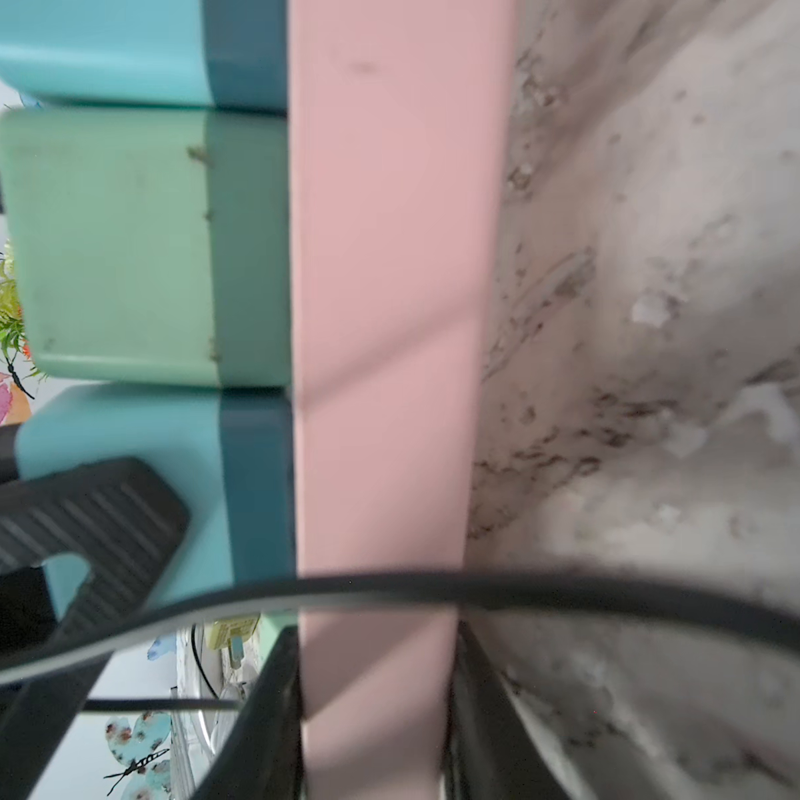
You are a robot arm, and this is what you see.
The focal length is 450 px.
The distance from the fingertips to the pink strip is 9.7 centimetres.
